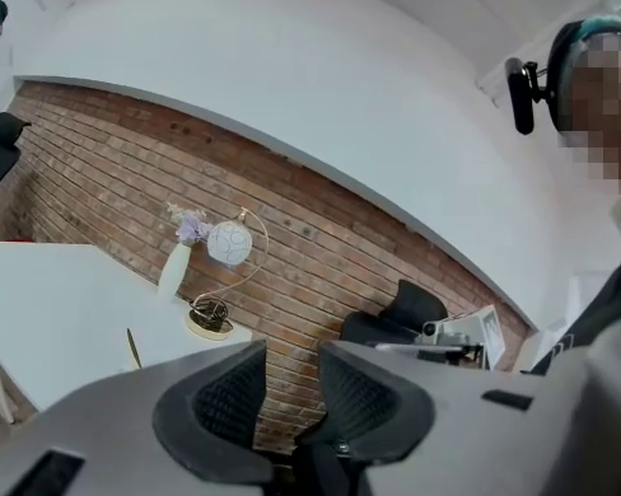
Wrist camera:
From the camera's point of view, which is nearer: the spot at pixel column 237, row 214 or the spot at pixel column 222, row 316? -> Pretty sure it's the spot at pixel column 222, row 316.
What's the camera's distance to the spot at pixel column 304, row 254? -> Approximately 30.4 in.
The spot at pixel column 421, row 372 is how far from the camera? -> That's 2.5 in.
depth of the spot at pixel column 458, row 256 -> I'd estimate 33.8 in.
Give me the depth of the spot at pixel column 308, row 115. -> The spot at pixel column 308, row 115 sits about 25.0 in away.
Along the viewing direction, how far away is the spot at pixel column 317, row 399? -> Depth: 30.7 in.
